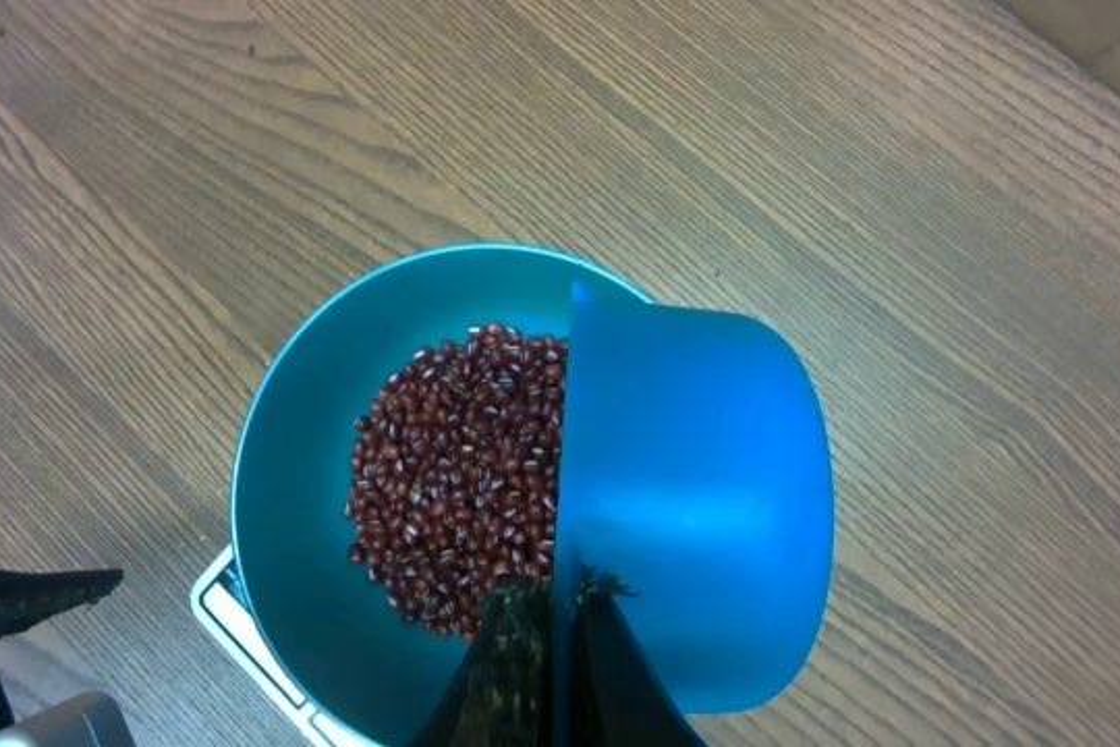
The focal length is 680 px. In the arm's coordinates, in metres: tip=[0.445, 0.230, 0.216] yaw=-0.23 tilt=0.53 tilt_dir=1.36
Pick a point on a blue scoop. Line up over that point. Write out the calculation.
Blue scoop: pixel (693, 499)
Where the gripper would land: (578, 494)
Error right in the picture ≈ 0.015 m
Error up in the picture ≈ 0.018 m
Picture right, in the arm's axes = (cos(yaw), sin(yaw)) = (cos(-0.23), sin(-0.23)) = (0.974, -0.228)
Picture up, in the arm's axes = (-sin(yaw), cos(yaw)) = (0.228, 0.974)
Move = error right × picture right + error up × picture up = 0.015 × (0.974, -0.228) + 0.018 × (0.228, 0.974) = (0.019, 0.014) m
New position = tip + move = (0.445, 0.230) + (0.019, 0.014) = (0.464, 0.244) m
Length of the move = √(0.019² + 0.014²) = 0.024 m
Already lined up (within 0.02 m)? 0.024 ≥ 0.02, so no
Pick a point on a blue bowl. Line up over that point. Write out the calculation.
Blue bowl: pixel (278, 499)
Where the gripper would land: (578, 494)
Error right in the picture ≈ -0.106 m
Error up in the picture ≈ 0.004 m
Picture right, in the arm's axes = (cos(yaw), sin(yaw)) = (cos(-0.23), sin(-0.23)) = (0.974, -0.228)
Picture up, in the arm's axes = (-sin(yaw), cos(yaw)) = (0.228, 0.974)
Move = error right × picture right + error up × picture up = -0.106 × (0.974, -0.228) + 0.004 × (0.228, 0.974) = (-0.102, 0.028) m
New position = tip + move = (0.445, 0.230) + (-0.102, 0.028) = (0.343, 0.258) m
Length of the move = √((-0.102)² + 0.028²) = 0.106 m
Already lined up (within 0.02 m)? 0.106 ≥ 0.02, so no
